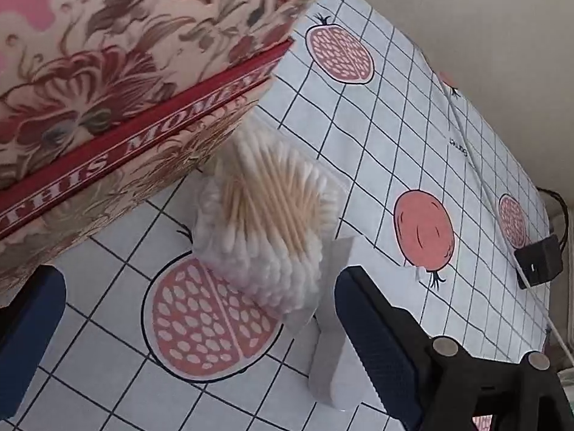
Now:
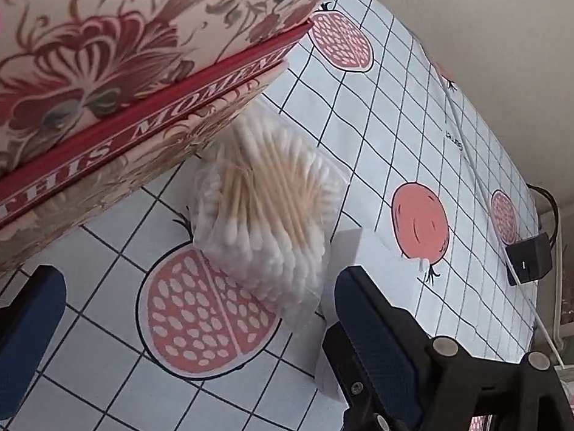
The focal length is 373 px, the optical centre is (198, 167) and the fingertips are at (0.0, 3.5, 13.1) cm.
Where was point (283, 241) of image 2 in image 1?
[280, 248]
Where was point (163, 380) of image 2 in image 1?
[167, 382]
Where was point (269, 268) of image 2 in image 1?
[266, 274]
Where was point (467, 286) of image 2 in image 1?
[474, 290]
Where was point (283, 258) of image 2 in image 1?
[280, 265]
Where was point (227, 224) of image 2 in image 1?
[225, 233]
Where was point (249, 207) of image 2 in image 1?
[246, 217]
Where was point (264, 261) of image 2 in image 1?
[261, 267]
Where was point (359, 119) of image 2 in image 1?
[360, 130]
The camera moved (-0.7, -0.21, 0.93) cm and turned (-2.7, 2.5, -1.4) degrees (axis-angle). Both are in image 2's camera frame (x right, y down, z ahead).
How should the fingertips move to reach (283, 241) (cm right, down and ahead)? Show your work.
In image 1: (280, 248)
Lens distortion: small
Corrected for the turn = (280, 248) rotated by (2.7, -2.5, 1.4) degrees = (261, 231)
Parallax in x = 261 - 283 = -22 px
Pixels from centre = 261 - 198 = 63 px
Depth = (focal length × move right - pixels from centre × move ahead) / parallax = (373 × (-0.7) - 63 × 0.93) / (-22) = (-261.1 - 58.59) / (-22) = -319.69 / (-22) = 14.5 cm
Right of the camera = (x - centre x) × depth / focal length = (283 - 198) × 14.5 / 373 = 3.3 cm
Down from the camera = (y - centre y) × depth / focal length = (241 - 167) × 14.5 / 373 = 2.9 cm
From the fingertips = (right, down, depth) - fingertips = (3.3, 2.9, 14.5) - (0.0, 3.5, 13.1) = (3.3, -0.6, 1.4) cm
Between the fingers? no
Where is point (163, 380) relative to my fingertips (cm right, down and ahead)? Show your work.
In image 1: (167, 382)
Lens distortion: noticeable, but triangulation still works here
Corrected for the turn = (167, 382) rotated by (2.7, -2.5, 1.4) degrees = (147, 359)
Parallax in y = 359 - 380 = -21 px
Pixels from centre = 359 - 167 = 192 px
Depth = (focal length × move down - pixels from centre × move ahead) / parallax = (373 × (-0.21) - 192 × 0.93) / (-21) = (-78.33 - 178.56) / (-21) = -256.89 / (-21) = 12.2 cm
Right of the camera ≈ -1.3 cm
Down from the camera ≈ 7.9 cm
From the fingertips = (right, down, depth) - fingertips = (-1.3, 7.9, 12.2) - (0.0, 3.5, 13.1) = (-1.3, 4.4, -0.9) cm
Between the fingers? no
